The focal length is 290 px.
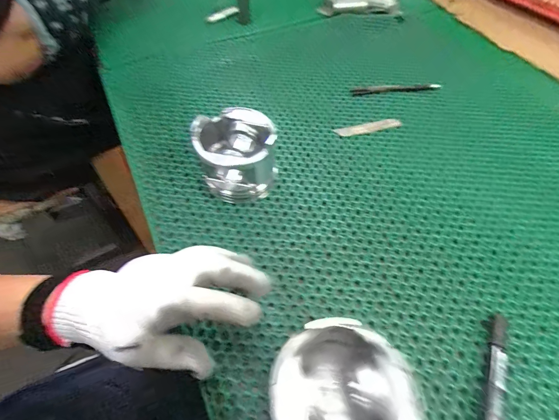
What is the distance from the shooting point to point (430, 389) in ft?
0.86

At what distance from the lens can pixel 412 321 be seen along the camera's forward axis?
294mm

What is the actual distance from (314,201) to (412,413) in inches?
9.32

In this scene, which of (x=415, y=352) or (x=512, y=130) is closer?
(x=415, y=352)

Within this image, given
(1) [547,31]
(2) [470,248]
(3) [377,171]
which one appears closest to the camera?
(2) [470,248]

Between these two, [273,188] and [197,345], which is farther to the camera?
[273,188]

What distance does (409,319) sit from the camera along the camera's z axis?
0.29 m

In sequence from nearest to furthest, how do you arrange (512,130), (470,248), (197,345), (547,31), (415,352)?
(197,345)
(415,352)
(470,248)
(512,130)
(547,31)

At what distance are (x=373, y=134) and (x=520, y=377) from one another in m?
0.33

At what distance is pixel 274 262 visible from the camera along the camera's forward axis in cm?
32.8

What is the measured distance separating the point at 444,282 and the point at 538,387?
112mm

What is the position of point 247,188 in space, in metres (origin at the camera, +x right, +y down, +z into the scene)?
(-0.038, -0.026, 0.350)

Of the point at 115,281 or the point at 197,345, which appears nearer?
the point at 197,345

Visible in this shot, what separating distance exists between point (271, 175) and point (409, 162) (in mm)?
197

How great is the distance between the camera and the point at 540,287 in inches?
12.39

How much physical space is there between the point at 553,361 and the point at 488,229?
143mm

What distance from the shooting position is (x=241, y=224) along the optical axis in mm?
354

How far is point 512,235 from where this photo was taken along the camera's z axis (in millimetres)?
350

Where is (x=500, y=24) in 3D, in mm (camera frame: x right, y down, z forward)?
(496, -415, 654)

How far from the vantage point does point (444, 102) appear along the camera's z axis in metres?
0.48

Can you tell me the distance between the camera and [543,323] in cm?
29.6

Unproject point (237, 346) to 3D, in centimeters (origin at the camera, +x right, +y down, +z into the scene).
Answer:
(-4.0, 13.2, 28.1)

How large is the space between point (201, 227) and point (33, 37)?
0.40 m
